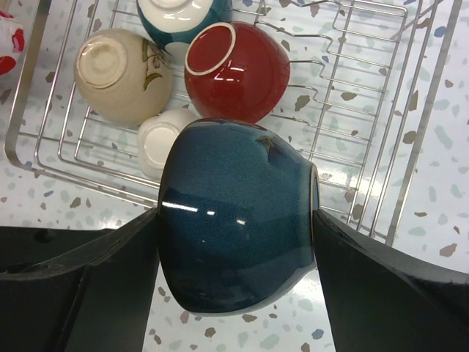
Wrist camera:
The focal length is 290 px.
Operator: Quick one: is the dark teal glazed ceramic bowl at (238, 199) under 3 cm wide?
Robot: no
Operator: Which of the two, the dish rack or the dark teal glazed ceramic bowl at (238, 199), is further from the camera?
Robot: the dish rack
